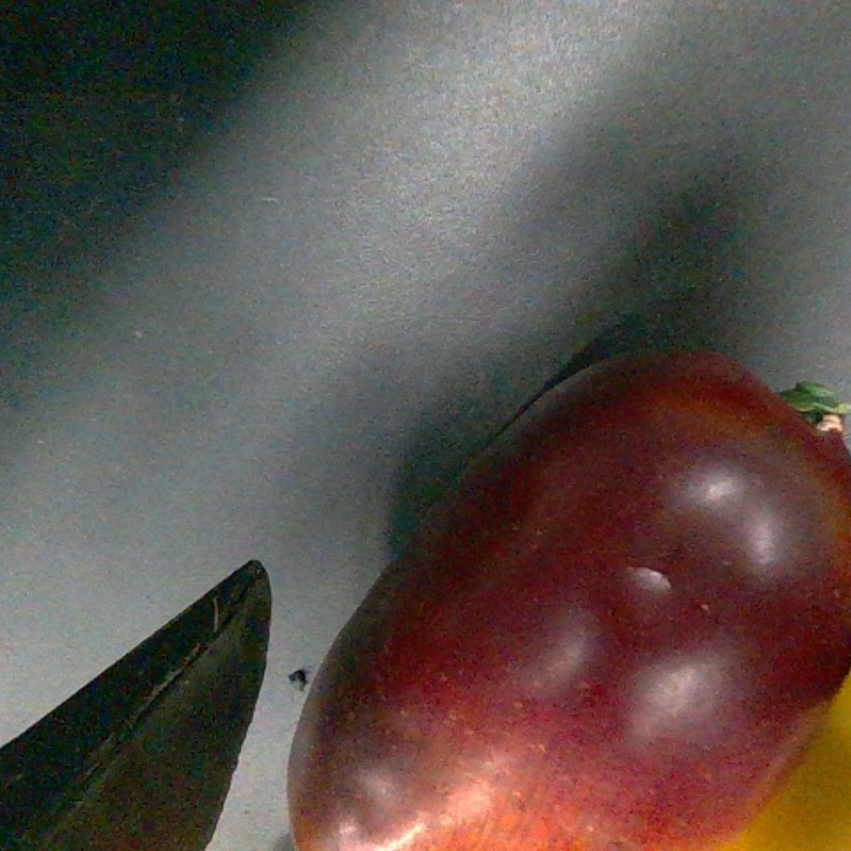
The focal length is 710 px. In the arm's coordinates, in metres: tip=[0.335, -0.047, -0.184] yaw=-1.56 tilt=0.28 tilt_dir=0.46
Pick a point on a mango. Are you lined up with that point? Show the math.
Mango: pixel (608, 640)
Where the gripper would land: (557, 592)
Error right in the picture ≈ 0.006 m
Error up in the picture ≈ 0.004 m
Picture right, in the arm's axes = (cos(yaw), sin(yaw)) = (cos(-1.56), sin(-1.56)) = (0.011, -1.000)
Picture up, in the arm's axes = (-sin(yaw), cos(yaw)) = (1.000, 0.011)
Move = error right × picture right + error up × picture up = 0.006 × (0.011, -1.000) + 0.004 × (1.000, 0.011) = (0.004, -0.006) m
New position = tip + move = (0.335, -0.047) + (0.004, -0.006) = (0.339, -0.053) m
Distance to move = √(0.004² + (-0.006)²) = 0.007 m
Lined up (within 0.02 m)? 0.007 < 0.02, so yes
